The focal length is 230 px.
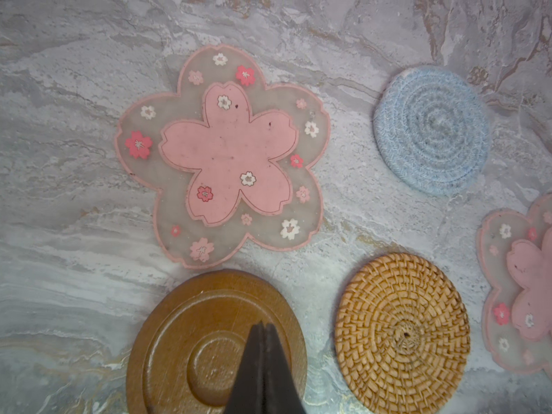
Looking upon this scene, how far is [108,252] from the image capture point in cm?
14.4

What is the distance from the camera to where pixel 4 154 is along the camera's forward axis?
139 mm

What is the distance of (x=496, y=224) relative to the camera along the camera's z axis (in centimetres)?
20.9

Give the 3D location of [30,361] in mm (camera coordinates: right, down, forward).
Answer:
(-145, 85, 130)

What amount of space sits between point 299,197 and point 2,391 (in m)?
0.209

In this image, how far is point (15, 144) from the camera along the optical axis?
5.54 inches

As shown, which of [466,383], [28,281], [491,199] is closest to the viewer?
[28,281]

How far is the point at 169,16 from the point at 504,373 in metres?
0.369

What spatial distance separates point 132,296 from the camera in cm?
14.5

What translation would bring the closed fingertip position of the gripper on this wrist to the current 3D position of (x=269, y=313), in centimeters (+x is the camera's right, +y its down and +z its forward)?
(0.1, 1.6, 5.8)

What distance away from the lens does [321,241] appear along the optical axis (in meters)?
0.176

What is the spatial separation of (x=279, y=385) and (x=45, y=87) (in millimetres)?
216

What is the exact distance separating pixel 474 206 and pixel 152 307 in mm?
263

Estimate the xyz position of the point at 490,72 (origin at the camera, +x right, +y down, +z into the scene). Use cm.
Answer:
(20.2, -11.9, 22.8)

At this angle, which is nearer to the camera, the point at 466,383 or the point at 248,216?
the point at 248,216

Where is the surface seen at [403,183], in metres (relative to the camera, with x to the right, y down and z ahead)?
(0.104, -0.019, 0.196)

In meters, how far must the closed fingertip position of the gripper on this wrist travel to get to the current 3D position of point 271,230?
0.081

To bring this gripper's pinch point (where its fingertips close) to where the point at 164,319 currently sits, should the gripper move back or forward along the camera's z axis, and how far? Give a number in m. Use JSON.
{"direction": "forward", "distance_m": 0.045}

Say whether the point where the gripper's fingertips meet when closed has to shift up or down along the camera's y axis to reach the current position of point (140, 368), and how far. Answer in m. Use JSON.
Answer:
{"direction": "down", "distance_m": 0.040}

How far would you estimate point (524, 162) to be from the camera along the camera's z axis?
224 millimetres

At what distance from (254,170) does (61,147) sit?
0.425 feet

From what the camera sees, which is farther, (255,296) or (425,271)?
(425,271)

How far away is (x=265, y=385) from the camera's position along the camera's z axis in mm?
65

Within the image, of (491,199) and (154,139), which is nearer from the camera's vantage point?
(154,139)

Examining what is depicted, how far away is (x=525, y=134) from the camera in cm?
22.8

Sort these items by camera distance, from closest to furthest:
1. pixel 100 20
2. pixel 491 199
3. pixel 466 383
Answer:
1. pixel 100 20
2. pixel 466 383
3. pixel 491 199
